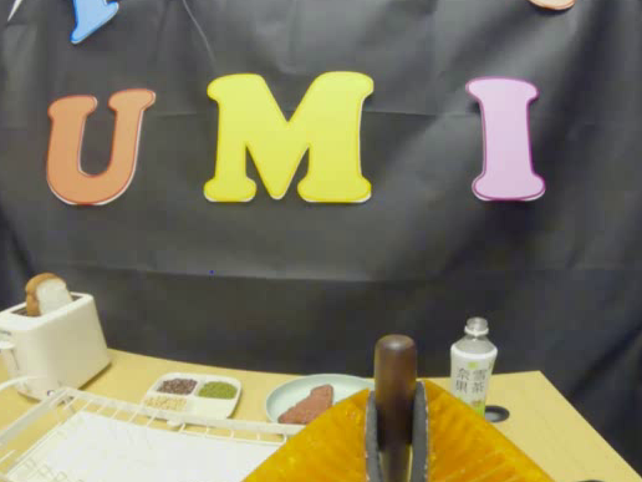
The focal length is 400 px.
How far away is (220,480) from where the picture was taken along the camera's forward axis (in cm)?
38.3

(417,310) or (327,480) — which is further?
(417,310)

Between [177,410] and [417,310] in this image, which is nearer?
[177,410]

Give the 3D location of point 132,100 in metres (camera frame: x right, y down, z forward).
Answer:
(-0.452, -0.358, 0.797)

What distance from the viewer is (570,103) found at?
729 mm

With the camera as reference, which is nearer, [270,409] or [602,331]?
[270,409]

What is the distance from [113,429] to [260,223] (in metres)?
0.535

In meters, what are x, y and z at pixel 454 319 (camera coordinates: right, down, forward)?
(0.280, 0.194, 0.807)

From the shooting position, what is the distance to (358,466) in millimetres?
84

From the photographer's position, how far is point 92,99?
79.3cm

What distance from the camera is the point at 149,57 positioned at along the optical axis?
78.4 cm

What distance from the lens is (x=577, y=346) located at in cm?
77.4

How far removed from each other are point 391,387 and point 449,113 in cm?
78.6

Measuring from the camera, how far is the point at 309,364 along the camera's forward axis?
32.93 inches

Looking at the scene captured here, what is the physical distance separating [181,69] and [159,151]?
218 millimetres

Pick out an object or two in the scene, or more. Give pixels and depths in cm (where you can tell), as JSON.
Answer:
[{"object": "small bottle", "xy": [473, 363], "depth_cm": 45.0}, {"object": "white toaster", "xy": [51, 343]}, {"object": "white wire dish rack", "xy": [112, 450]}, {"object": "wooden table", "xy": [572, 450], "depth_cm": 39.3}, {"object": "brown wooden spoon handle", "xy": [395, 376], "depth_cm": 12.0}]

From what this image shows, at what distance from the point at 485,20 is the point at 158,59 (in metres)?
0.771

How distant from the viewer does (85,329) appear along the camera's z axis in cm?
61.8
